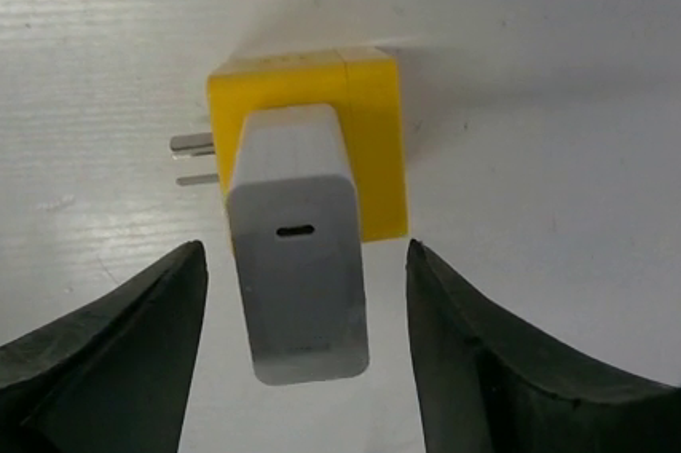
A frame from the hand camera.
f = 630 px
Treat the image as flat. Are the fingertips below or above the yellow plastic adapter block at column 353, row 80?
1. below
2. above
1.
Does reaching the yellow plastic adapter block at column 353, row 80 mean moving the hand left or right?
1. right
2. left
1.
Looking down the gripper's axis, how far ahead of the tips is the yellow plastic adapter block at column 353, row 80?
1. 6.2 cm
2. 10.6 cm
1.
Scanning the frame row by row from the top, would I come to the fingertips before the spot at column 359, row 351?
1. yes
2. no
1.
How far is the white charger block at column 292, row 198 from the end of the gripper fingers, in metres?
0.021 m.
